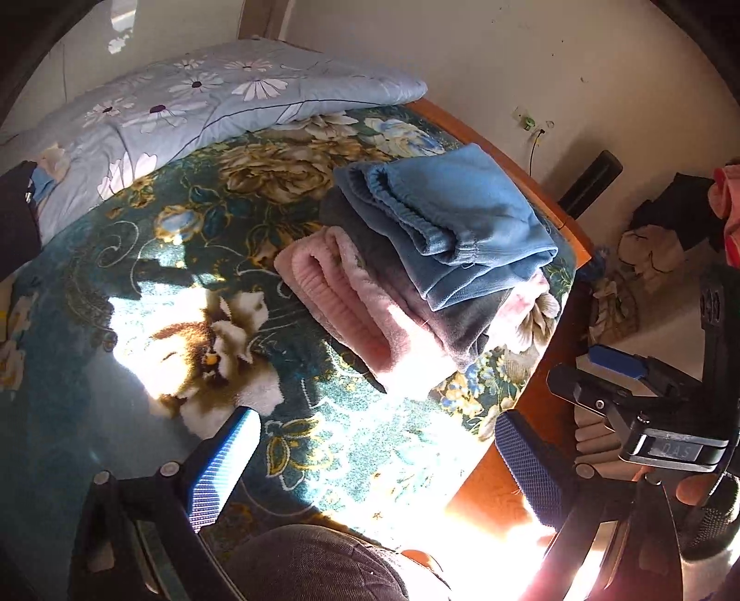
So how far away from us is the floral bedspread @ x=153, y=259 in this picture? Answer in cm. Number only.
25.9
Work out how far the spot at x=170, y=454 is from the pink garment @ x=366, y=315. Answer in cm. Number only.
22.4
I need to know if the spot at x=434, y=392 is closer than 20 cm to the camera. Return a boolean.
false
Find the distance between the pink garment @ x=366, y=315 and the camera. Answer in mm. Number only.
245
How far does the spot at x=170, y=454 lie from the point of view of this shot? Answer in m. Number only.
0.191
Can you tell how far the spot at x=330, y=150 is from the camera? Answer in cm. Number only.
43.0
